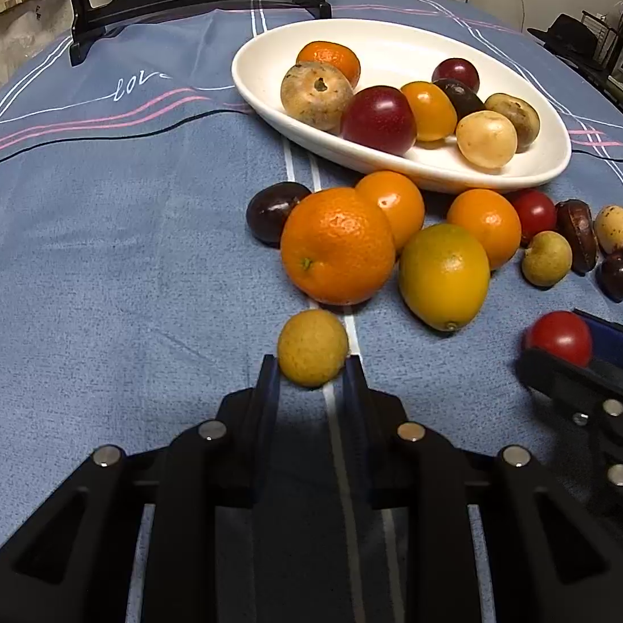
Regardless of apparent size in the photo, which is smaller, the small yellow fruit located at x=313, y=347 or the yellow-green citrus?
the small yellow fruit

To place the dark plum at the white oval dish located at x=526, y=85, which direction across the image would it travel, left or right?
right

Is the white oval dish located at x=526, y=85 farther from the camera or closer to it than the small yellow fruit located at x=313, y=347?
farther

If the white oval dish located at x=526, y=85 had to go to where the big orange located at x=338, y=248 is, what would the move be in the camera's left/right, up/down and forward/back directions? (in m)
left: 0.185 metres, down: 0.161 metres and back: 0.117 metres

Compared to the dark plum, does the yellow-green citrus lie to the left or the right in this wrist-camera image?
right

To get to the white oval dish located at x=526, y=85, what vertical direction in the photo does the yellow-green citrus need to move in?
up

